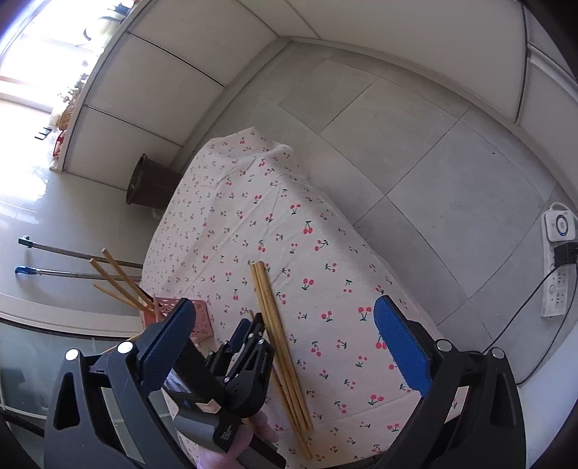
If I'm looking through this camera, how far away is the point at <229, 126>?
0.972 meters

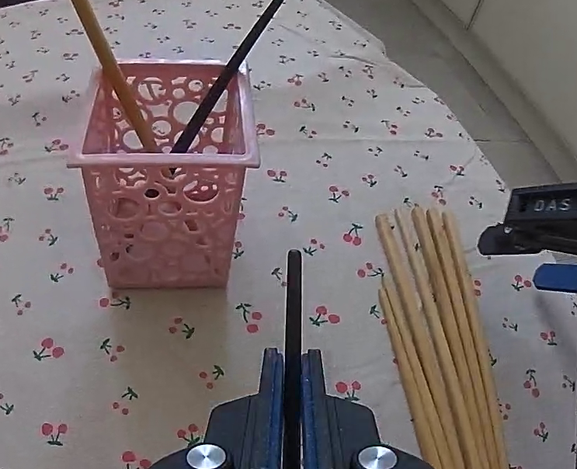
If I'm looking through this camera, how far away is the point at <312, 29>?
0.458 meters

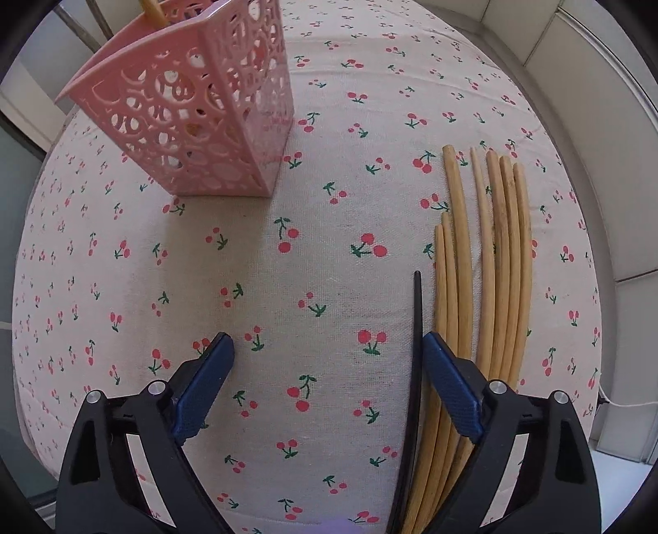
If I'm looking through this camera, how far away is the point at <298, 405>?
0.106 meters

